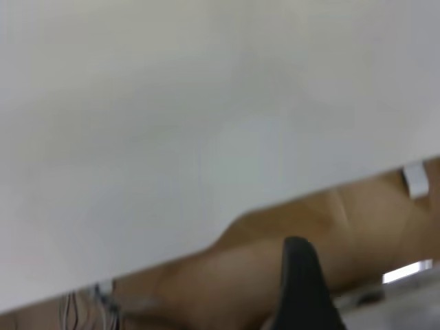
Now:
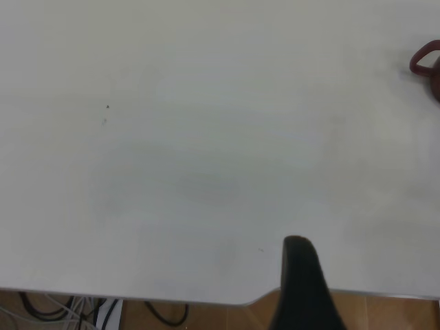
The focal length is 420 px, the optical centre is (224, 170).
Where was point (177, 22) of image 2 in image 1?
out of view
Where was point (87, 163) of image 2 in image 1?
out of view
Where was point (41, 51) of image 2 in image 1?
out of view
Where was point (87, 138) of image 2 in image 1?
out of view
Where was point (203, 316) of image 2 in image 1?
hidden
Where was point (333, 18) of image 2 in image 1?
out of view
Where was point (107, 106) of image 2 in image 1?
out of view
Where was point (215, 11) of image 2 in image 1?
out of view
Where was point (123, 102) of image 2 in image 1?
out of view
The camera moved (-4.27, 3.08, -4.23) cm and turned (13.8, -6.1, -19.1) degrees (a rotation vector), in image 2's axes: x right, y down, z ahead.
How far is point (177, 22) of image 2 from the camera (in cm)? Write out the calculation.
In image 1: out of view, so can't triangulate
Depth by eye ≈ 55.4 cm
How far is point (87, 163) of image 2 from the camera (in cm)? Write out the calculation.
In image 1: out of view, so can't triangulate
Depth by eye ≈ 46.5 cm
